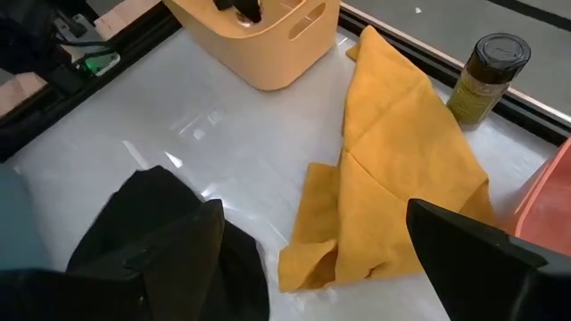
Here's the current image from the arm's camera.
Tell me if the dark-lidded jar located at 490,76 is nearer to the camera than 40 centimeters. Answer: yes
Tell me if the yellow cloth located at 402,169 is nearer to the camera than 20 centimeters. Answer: no
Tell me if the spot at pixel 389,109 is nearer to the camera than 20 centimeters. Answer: no
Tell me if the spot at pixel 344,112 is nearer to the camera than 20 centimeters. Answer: no
